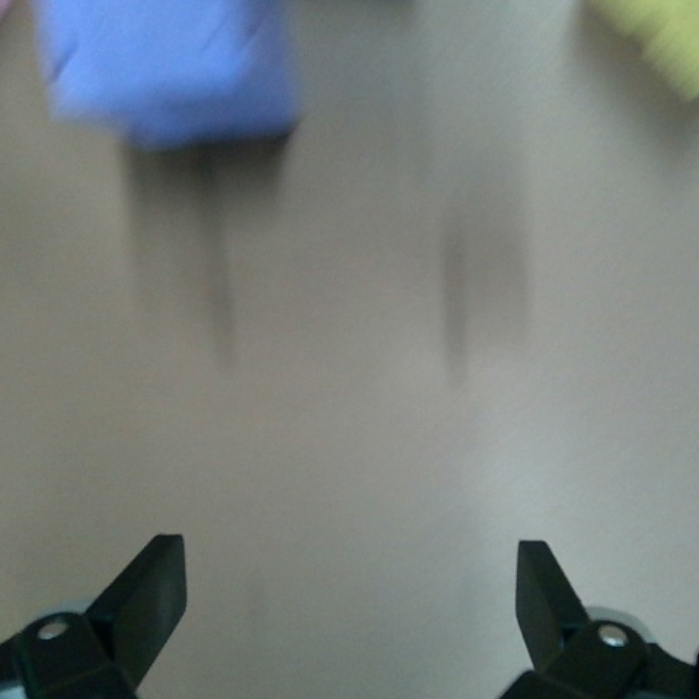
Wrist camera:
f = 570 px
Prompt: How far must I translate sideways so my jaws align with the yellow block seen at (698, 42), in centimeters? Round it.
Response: 11 centimeters to the right

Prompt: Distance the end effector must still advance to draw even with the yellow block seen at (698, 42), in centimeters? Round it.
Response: 3 centimeters

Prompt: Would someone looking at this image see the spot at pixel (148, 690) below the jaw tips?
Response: yes

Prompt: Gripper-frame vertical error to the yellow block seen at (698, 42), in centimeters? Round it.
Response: 16 centimeters up

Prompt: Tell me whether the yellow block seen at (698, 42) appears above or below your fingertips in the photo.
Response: above

